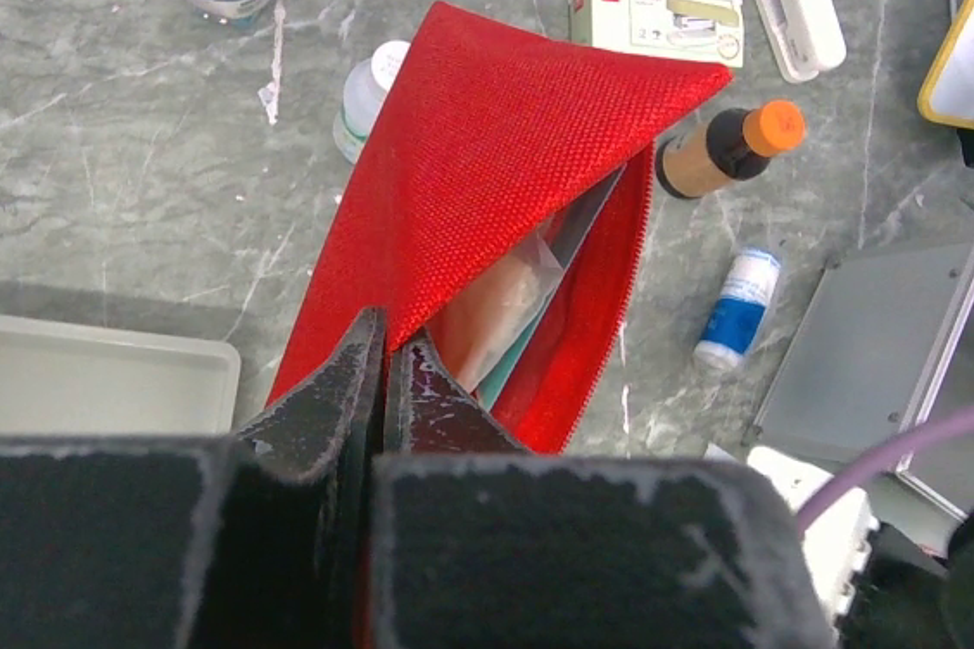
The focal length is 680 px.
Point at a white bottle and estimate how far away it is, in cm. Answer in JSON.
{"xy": [368, 83], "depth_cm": 33.9}
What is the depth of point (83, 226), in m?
0.381
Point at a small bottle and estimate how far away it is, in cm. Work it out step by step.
Pixel: (703, 161)
Edges: (718, 115), (742, 180)
Size in the image = √((742 - 718)² + (180 - 115)²) = 69 px
True size ≈ 4.2 cm
Distance = focal length · true size / size in the image = 680 · 4.2 / 69 = 41.4 cm
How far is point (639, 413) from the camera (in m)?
0.437
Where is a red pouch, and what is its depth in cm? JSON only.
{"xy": [503, 119], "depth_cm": 14.0}
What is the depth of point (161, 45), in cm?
40.6
